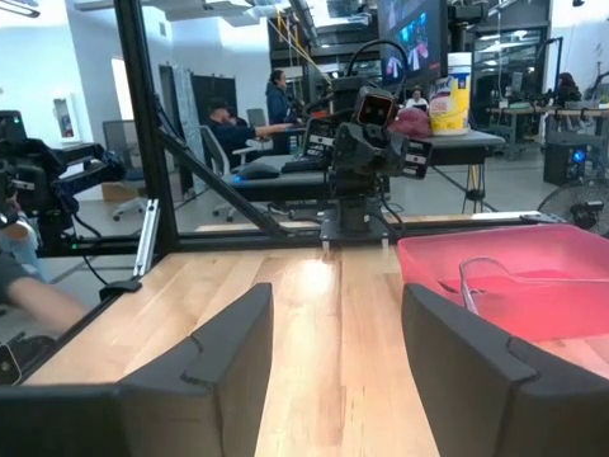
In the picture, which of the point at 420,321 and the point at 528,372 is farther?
the point at 420,321

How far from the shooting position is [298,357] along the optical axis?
17.21 inches

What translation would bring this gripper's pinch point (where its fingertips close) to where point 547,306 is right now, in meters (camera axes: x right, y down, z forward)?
(0.236, 0.060, 0.304)

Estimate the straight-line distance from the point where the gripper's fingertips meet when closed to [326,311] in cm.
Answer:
42.9

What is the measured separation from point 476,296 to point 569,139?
4536 millimetres

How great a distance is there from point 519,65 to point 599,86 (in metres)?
0.894

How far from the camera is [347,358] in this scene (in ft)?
1.407

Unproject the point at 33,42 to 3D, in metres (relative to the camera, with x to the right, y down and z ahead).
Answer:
(-2.881, -1.979, 4.324)

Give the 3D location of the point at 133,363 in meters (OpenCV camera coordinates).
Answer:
(-0.186, 0.148, 0.445)

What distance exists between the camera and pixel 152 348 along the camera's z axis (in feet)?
1.547

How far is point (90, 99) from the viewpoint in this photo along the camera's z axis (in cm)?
464.0

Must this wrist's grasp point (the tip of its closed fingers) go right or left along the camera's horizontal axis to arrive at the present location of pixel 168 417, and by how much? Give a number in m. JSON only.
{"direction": "left", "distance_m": 0.024}

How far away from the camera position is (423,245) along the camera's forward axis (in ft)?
1.898

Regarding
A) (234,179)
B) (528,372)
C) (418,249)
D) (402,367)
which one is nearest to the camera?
(528,372)

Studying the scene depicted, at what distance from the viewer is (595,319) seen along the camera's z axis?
42.7 cm

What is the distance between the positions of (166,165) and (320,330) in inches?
18.06

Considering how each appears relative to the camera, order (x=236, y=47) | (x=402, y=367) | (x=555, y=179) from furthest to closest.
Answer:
(x=236, y=47) > (x=555, y=179) > (x=402, y=367)

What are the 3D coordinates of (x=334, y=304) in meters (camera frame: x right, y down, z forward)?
(0.040, 0.100, 0.547)

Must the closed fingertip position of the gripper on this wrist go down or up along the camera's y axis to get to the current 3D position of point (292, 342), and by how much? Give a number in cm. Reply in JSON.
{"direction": "down", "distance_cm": 11.0}

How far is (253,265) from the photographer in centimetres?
70.2

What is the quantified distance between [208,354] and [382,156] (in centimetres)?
52.3

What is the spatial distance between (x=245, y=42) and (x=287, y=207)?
4520 millimetres

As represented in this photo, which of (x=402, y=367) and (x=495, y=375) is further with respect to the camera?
(x=402, y=367)

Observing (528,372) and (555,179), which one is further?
(555,179)

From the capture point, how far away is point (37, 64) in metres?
4.372

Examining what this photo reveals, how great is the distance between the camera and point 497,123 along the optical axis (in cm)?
511.5

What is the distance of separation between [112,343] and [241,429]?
485mm
